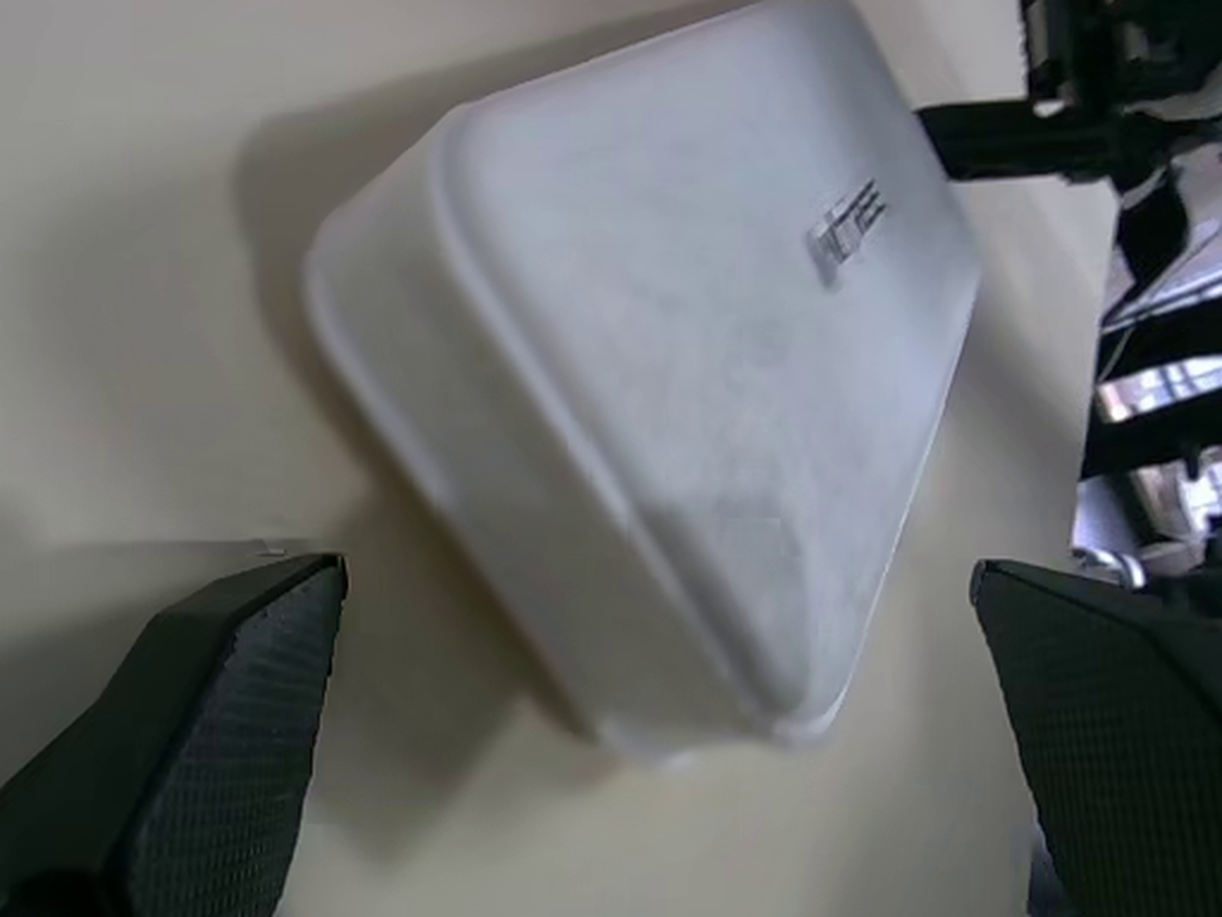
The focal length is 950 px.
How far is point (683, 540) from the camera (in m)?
0.095
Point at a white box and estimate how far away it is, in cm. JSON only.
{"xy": [645, 314], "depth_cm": 10.2}
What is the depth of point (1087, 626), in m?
0.082
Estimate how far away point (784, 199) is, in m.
0.144
